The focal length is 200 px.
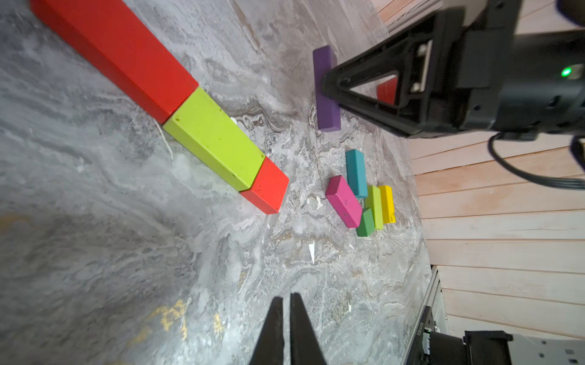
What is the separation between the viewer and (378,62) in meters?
0.150

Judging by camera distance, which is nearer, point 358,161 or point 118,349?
point 118,349

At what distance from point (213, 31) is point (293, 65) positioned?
0.094 meters

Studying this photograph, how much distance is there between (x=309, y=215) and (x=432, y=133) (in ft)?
0.387

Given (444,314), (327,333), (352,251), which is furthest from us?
(444,314)

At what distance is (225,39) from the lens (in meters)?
0.158

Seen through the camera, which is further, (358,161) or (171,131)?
(358,161)

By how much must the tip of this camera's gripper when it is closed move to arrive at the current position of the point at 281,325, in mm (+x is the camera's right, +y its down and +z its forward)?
(-2, -1, -18)

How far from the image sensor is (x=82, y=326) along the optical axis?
84mm

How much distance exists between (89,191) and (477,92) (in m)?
0.206

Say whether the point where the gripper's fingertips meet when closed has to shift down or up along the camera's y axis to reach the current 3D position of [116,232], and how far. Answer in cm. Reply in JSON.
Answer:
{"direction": "up", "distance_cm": 3.0}

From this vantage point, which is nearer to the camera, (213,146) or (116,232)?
(116,232)

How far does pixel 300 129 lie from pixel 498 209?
0.665 meters

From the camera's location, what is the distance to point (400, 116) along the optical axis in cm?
14.7

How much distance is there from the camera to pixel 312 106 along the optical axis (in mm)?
236

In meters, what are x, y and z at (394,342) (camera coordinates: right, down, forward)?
(0.167, 0.226, 0.316)

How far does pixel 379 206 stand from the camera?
307mm

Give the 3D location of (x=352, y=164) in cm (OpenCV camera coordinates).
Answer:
(8.7, -2.8, 27.3)

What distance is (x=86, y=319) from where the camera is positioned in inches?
3.34

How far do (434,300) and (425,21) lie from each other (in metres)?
0.654

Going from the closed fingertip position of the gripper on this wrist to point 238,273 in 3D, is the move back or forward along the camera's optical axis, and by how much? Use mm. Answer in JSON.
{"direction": "forward", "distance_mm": 43}

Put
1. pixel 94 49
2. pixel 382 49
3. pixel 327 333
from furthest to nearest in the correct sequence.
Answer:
pixel 327 333 → pixel 382 49 → pixel 94 49

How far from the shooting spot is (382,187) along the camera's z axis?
0.345 m

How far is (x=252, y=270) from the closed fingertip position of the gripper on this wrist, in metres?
0.058

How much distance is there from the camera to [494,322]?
56.9 cm

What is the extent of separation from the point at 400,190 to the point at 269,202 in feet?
1.353

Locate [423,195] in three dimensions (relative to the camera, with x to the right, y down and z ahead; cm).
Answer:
(44.0, 2.5, 65.7)
